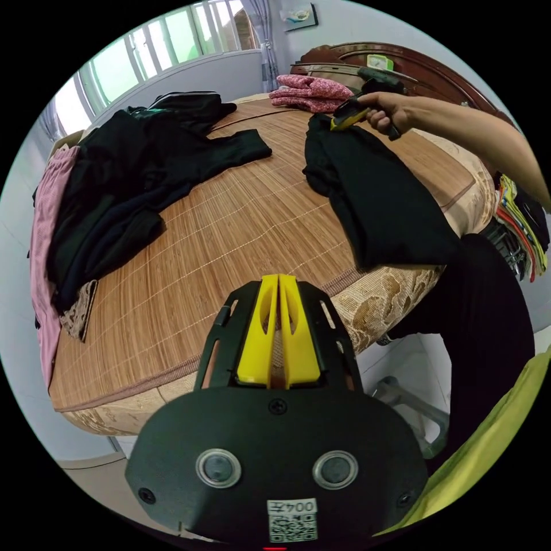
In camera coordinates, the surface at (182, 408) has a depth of 1.6 inches.
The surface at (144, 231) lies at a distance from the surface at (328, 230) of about 13.7 inches.
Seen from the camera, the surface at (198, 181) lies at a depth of 13.0 inches.
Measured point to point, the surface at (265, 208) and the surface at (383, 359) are 37.0 inches apart.
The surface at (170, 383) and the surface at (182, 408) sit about 7.8 inches from each other.
